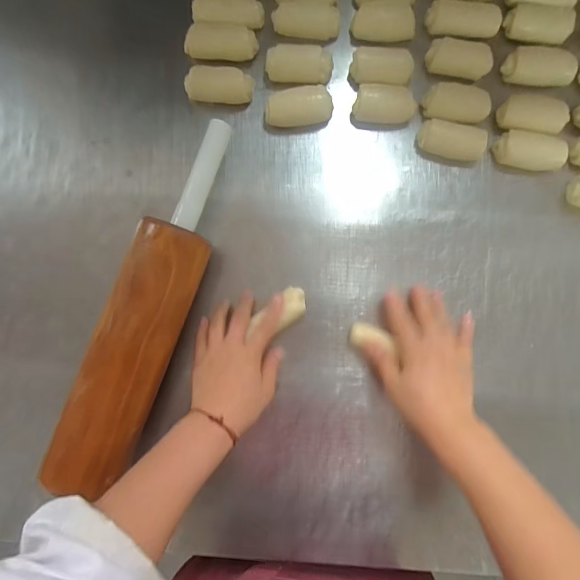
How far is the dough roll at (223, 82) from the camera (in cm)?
44.8
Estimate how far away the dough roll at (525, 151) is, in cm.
44.0
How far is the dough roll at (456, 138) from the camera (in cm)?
43.9
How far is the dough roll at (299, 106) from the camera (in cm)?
44.9
